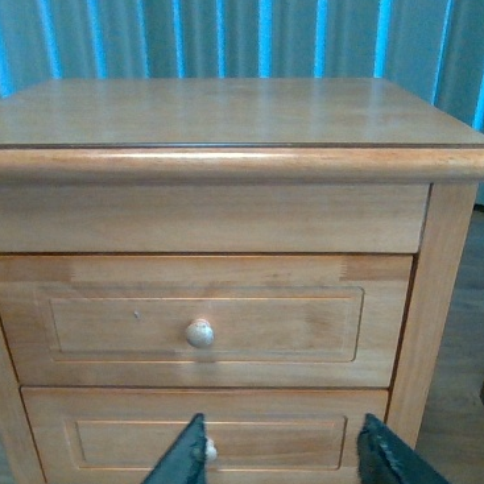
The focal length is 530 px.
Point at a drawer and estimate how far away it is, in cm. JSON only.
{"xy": [90, 321], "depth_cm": 48.0}
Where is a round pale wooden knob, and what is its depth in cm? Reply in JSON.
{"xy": [198, 334], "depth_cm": 46.4}
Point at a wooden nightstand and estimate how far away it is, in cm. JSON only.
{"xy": [234, 249], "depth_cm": 43.9}
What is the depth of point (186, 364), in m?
0.505
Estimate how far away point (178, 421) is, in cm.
54.6
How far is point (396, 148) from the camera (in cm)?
38.8
